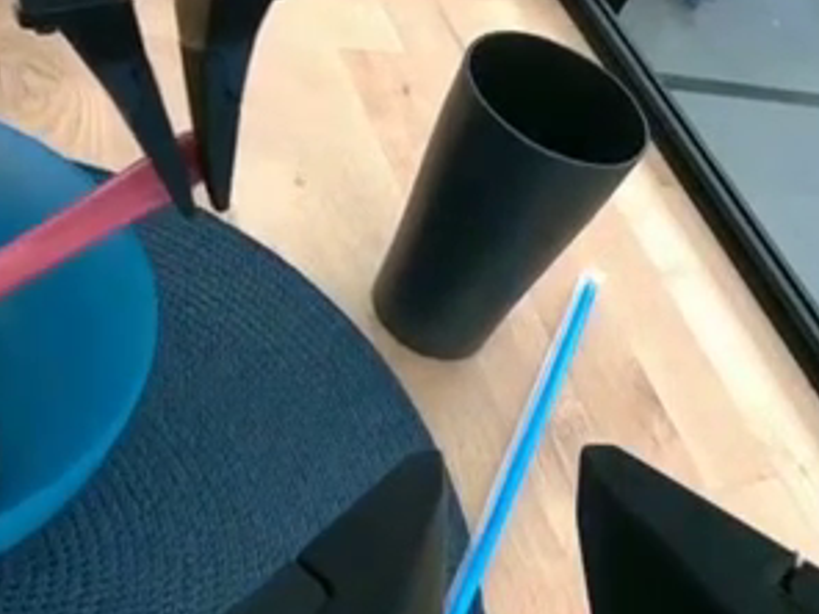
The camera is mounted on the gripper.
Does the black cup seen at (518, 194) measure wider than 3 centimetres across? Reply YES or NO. YES.
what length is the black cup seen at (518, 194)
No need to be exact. Roughly 14 centimetres at its longest.
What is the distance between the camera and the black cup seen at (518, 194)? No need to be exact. The black cup seen at (518, 194) sits about 32 centimetres away.
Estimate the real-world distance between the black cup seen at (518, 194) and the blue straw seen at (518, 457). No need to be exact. Around 12 centimetres, point to point.
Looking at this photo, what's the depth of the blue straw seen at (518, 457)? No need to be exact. 38 centimetres, roughly.
